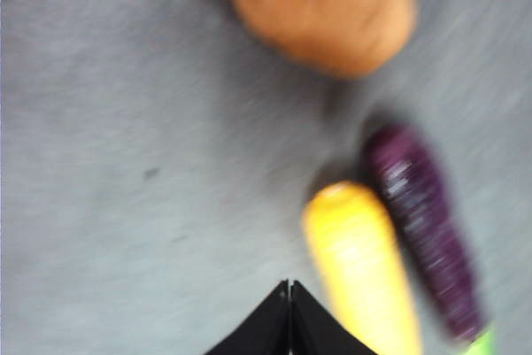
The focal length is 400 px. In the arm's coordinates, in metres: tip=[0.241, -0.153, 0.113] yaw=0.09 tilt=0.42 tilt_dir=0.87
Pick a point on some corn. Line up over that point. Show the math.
Corn: at (363, 270)
Spot straight below the gripper: (236, 248)
Error right in the picture ≈ 0.062 m
Error up in the picture ≈ -0.010 m
Picture right, in the arm's axes = (cos(yaw), sin(yaw)) = (cos(0.09), sin(0.09)) = (0.996, 0.090)
Picture up, in the arm's axes = (-sin(yaw), cos(yaw)) = (-0.090, 0.996)
Move = error right × picture right + error up × picture up = 0.062 × (0.996, 0.090) + (-0.010) × (-0.090, 0.996) = (0.063, -0.004) m
Target = tip + move = (0.241, -0.153) + (0.063, -0.004) = (0.304, -0.157) m
Length of the move = √(0.063² + (-0.004)²) = 0.063 m
Lined up before the move (within 0.02 m)? 0.063 ≥ 0.02, so no
